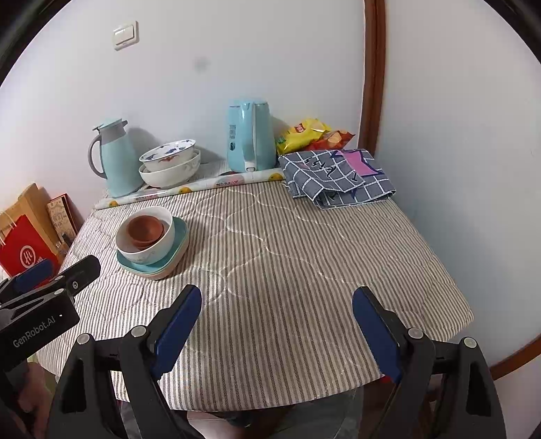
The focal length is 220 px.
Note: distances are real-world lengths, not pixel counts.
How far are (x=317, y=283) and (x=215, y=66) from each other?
25.86 inches

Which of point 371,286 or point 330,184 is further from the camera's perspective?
point 330,184

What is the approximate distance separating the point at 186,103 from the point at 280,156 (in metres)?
0.359

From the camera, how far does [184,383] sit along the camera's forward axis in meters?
0.207

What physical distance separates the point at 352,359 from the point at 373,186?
0.414m

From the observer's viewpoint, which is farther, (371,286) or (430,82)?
(430,82)

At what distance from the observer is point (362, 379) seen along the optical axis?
20.4cm

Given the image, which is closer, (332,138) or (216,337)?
(216,337)

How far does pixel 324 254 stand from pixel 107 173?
649 mm

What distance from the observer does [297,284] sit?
12.91 inches

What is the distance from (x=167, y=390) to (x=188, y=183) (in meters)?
0.522

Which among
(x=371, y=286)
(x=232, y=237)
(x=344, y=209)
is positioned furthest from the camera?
(x=344, y=209)

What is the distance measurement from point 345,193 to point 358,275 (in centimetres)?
23.2

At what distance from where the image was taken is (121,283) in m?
0.331

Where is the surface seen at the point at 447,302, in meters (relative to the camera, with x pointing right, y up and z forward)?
(0.318, -0.145, 0.267)

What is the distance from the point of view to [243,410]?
18.9 cm

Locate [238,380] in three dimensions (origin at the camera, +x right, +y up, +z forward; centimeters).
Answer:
(-4.2, -20.4, 21.5)

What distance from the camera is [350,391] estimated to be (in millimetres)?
220

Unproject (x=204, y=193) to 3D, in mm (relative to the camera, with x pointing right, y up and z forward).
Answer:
(-175, 69, 548)

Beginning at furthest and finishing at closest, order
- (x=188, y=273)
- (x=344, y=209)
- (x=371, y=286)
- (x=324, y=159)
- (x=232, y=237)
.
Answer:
(x=324, y=159) > (x=344, y=209) > (x=232, y=237) > (x=188, y=273) > (x=371, y=286)

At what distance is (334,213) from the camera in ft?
1.524

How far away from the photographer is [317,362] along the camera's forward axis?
23.2 cm

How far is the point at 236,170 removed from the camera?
1.996ft
